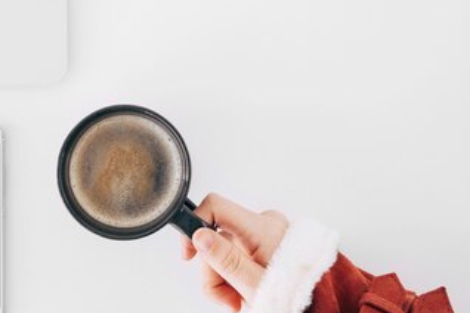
[request] Width of the coffee cup please. I need it in inches. Just the number.
[reply] 3.6
[request] Say how far the coffee cup located at column 127, row 174 is from the white fur cuff located at column 283, row 300. I need it in inches. Just the number.
[reply] 5.2
